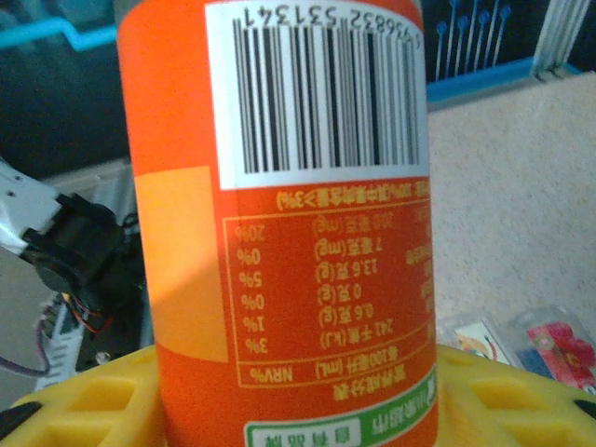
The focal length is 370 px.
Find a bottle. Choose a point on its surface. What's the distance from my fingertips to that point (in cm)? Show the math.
Where the fingertips would meet: pixel (304, 362), depth ≈ 9.3 cm
Bottle: pixel (279, 186), depth ≈ 4.7 cm
Forward = object depth - fingertip depth = 4.7 - 9.3 = -4.6 cm
Right of the fingertips ≈ -0.4 cm
Down from the fingertips ≈ -4.0 cm
Total distance = √(forward² + right² + down²) = √((-4.6)² + (-0.4)² + (-4.0)²) = 6.1 cm
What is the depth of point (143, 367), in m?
0.076
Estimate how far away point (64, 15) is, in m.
0.502
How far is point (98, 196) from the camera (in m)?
0.622
